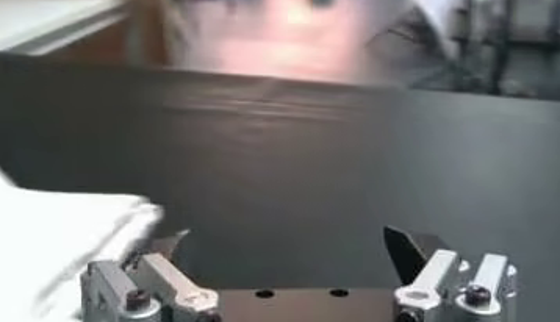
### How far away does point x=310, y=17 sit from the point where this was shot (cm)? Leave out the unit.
410

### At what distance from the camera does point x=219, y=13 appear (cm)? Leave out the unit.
435

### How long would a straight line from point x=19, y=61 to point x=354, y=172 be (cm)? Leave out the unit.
55

